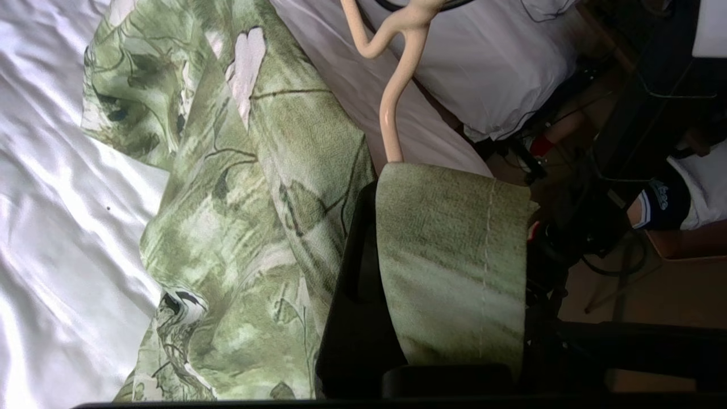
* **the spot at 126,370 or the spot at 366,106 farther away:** The spot at 366,106
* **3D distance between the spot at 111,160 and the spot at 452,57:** 38.2 inches
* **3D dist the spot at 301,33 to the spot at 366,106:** 6.5 inches
